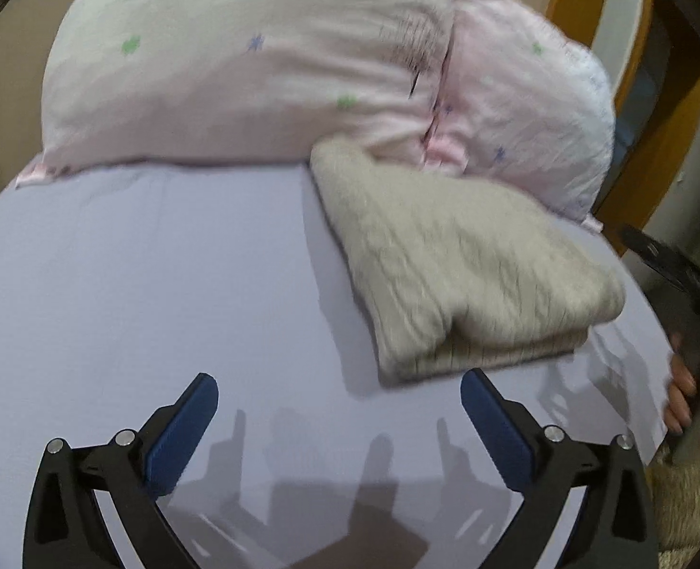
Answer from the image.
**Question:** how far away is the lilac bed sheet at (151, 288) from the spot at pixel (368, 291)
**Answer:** About 14.7 centimeters.

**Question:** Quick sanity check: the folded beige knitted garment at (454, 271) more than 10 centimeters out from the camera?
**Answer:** Yes.

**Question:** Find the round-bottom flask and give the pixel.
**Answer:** Not in the image.

